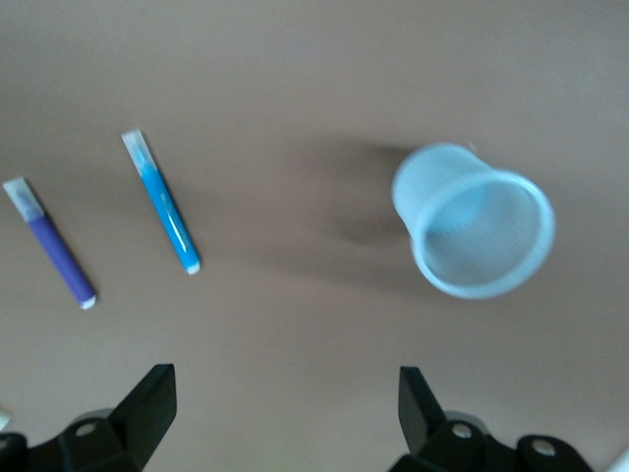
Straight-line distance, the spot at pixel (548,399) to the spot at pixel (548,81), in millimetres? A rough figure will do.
361 mm.

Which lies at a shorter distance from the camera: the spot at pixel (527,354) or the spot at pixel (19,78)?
The spot at pixel (19,78).

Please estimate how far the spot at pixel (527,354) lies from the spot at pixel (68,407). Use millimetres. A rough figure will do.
534 mm.

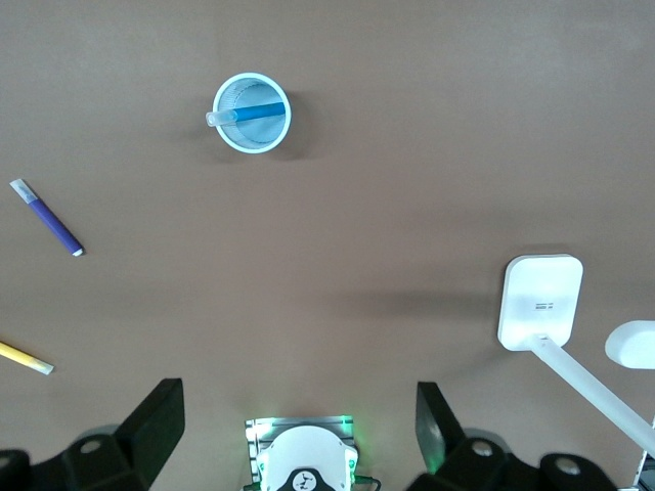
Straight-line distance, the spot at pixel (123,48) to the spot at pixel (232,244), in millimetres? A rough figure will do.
304 mm.

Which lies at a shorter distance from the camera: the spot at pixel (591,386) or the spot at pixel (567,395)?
The spot at pixel (591,386).

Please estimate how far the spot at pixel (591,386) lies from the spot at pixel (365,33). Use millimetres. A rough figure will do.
567 mm.

